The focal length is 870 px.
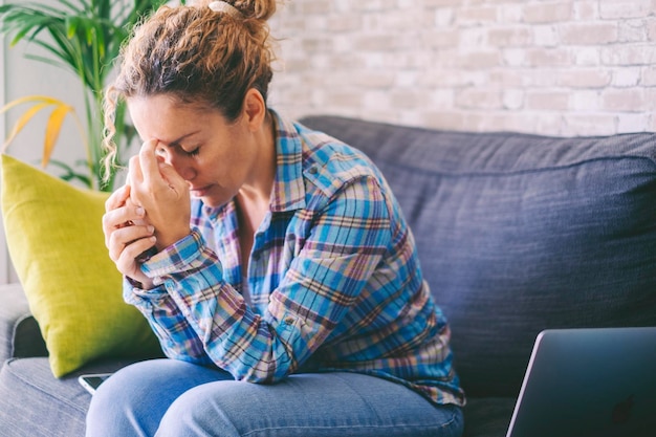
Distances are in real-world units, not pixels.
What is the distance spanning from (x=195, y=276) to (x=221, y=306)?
0.06m

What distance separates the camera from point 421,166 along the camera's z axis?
6.71ft

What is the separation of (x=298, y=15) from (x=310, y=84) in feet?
0.81

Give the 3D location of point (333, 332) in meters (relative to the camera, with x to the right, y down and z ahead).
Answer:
(0.01, 0.20, 1.53)

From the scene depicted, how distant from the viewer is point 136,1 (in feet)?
7.75

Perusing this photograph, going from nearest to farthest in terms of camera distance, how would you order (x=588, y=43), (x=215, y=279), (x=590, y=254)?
(x=215, y=279), (x=590, y=254), (x=588, y=43)

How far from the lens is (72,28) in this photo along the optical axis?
7.09ft

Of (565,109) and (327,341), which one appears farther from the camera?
(565,109)

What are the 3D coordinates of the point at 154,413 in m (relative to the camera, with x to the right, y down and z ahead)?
(-0.28, 0.31, 1.40)

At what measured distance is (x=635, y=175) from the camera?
166cm

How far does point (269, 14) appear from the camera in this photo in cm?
156

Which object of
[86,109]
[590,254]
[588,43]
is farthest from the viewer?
[86,109]

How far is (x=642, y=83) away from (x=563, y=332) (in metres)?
1.13

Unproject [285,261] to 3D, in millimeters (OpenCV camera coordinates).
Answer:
(-74, 75, 1512)

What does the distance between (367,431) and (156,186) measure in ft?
1.68

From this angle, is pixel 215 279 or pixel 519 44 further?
pixel 519 44

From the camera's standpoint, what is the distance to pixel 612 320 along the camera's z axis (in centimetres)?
164

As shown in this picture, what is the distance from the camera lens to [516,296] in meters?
1.74

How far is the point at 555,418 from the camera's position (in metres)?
1.16

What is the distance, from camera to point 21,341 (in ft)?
5.91

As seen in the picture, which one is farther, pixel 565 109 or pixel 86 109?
pixel 86 109

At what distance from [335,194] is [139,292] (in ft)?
1.21

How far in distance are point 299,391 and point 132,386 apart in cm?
29
